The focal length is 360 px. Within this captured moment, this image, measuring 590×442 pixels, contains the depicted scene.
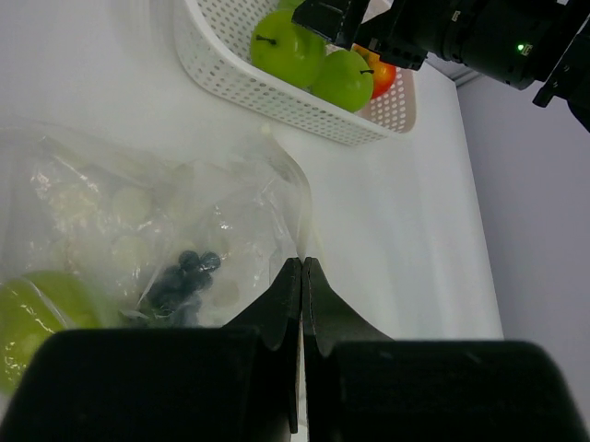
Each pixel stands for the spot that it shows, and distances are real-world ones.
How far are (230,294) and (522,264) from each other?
0.658 meters

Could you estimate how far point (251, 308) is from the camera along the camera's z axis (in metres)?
0.092

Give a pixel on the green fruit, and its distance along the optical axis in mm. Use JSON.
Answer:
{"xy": [32, 318], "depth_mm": 223}

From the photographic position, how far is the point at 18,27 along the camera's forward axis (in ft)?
0.951

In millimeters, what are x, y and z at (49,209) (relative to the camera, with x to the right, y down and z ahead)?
(-188, -9, 268)

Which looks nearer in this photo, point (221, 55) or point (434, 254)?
point (221, 55)

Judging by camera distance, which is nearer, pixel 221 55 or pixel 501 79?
pixel 501 79

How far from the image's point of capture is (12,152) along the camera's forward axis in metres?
0.265

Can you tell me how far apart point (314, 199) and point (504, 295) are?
53.6 cm

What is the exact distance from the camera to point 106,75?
1.069ft

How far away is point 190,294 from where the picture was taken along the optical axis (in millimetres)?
307

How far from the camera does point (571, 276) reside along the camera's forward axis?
2.191ft

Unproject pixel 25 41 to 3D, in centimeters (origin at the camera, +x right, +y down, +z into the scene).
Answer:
(-22.3, -14.6, 29.0)

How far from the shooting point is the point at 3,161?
26.0 centimetres

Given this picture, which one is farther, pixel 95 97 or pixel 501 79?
pixel 95 97

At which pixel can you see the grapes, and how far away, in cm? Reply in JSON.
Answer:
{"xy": [182, 278], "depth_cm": 30.7}

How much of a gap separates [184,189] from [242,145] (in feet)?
0.323

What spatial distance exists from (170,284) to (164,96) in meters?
0.189

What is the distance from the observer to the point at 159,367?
32mm
